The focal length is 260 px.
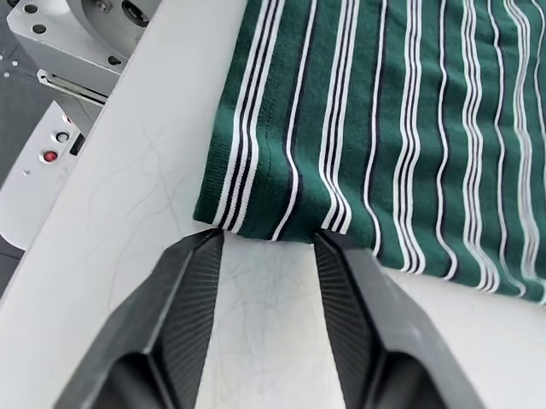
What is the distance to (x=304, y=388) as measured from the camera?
0.351 feet

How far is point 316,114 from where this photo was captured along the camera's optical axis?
0.114 meters

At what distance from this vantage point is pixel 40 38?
20.0cm

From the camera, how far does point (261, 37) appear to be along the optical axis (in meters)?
0.113

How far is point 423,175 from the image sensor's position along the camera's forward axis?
0.128 m

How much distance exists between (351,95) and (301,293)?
0.309 ft

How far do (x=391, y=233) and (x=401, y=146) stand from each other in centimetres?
4.3

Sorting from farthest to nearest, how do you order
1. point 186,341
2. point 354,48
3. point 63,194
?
point 354,48 → point 63,194 → point 186,341

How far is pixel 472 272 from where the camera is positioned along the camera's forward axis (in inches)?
5.05

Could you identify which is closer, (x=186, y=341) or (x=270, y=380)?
(x=186, y=341)

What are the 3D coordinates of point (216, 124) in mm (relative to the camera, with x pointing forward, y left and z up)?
(100, 21, 37)

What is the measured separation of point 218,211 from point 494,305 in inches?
6.06

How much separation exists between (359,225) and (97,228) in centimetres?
10.1

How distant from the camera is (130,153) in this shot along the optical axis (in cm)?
10.0

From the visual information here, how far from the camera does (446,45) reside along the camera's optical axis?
0.478 ft

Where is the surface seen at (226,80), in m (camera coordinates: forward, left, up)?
(0.108, 0.018, 0.058)

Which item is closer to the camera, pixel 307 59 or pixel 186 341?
pixel 186 341

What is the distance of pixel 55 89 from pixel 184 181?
0.245 m

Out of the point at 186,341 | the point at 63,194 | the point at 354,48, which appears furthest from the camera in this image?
the point at 354,48

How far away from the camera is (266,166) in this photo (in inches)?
3.80

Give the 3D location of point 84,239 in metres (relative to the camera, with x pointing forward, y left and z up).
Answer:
(0.093, 0.067, -0.007)

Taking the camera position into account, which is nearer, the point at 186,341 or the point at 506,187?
the point at 186,341

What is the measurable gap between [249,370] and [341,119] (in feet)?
0.375
